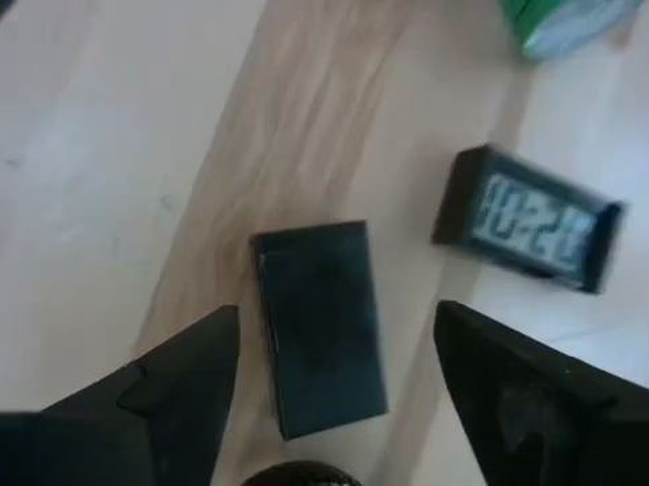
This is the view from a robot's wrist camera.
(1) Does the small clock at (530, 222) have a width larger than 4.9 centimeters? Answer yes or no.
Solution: No
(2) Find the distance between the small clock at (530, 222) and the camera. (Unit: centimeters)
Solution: Roughly 15.3 centimeters.
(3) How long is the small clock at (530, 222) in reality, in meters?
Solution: Best guess, 0.064 meters.
